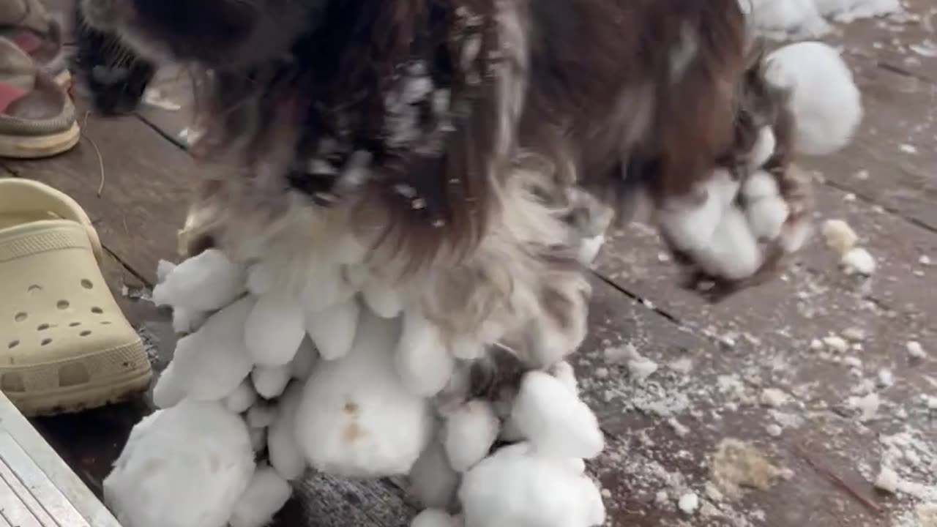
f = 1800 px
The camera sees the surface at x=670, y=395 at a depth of 53.4 inches.
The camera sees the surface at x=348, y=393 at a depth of 43.7 inches.
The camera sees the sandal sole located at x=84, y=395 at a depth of 50.7 inches.
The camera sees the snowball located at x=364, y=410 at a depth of 43.5 inches.
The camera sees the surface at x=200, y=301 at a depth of 46.3 inches.
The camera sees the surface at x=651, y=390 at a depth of 53.6 inches.
